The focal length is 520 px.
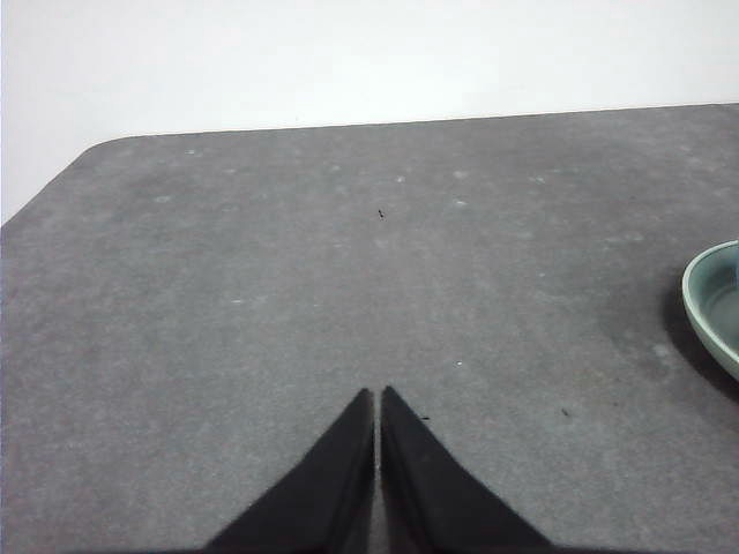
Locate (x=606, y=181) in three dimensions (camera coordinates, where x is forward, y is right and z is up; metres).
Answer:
(0.528, 0.229, 0.096)

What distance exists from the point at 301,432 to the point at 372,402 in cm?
16.9

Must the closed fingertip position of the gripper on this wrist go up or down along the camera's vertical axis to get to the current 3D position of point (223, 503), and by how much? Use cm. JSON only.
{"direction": "down", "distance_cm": 7.2}

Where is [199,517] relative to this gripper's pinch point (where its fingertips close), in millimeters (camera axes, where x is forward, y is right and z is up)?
(107, -79, -75)

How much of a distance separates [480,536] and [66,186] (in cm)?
60.1

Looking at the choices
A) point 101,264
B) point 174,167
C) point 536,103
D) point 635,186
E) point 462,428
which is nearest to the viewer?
point 462,428

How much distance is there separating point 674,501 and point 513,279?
18.2cm

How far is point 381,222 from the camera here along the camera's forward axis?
46.5 cm

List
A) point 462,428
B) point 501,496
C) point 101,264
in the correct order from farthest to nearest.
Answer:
point 101,264 → point 462,428 → point 501,496

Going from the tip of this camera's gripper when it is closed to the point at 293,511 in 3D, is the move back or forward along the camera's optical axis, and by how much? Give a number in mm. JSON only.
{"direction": "back", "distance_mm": 49}

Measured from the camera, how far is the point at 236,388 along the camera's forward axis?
296 mm

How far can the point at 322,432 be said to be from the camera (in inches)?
10.53

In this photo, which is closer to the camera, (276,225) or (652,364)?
(652,364)

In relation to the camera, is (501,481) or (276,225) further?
(276,225)

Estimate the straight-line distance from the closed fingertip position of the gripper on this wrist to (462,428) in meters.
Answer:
0.16

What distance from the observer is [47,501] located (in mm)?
238

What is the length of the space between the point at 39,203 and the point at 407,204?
35.6 centimetres

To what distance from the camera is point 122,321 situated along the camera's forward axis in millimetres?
350

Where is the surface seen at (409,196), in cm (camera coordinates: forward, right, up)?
(50.9, 3.0, 7.9)

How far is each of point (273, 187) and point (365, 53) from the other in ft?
0.79

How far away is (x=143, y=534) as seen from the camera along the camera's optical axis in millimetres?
224

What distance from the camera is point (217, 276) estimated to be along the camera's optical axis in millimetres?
394

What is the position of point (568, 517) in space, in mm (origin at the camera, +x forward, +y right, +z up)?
(226, 82, -103)

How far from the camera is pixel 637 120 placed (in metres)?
0.69

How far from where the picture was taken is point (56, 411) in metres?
0.28

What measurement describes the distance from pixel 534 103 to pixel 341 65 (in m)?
0.27
